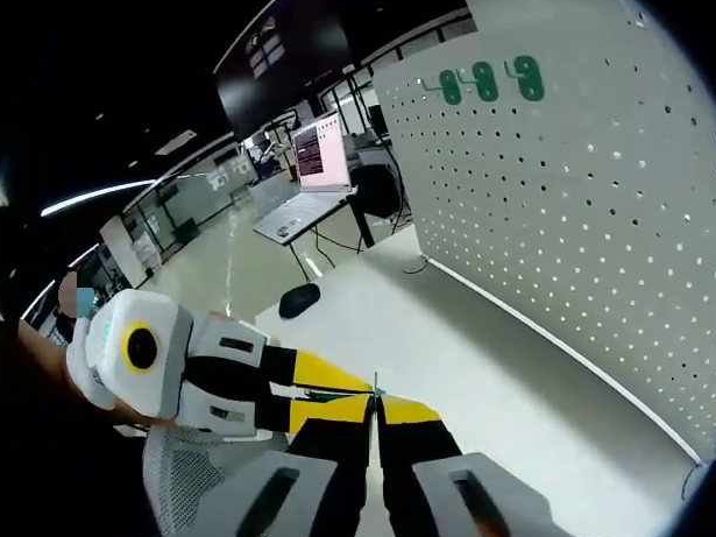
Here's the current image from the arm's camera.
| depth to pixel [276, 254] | 302 centimetres |
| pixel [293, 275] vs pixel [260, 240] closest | pixel [293, 275] |
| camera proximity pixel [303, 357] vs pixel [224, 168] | pixel [303, 357] |
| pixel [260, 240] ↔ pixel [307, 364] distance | 395 centimetres |
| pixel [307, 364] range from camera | 13 centimetres |
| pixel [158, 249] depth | 502 centimetres |
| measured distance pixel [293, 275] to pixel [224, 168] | 492 centimetres |
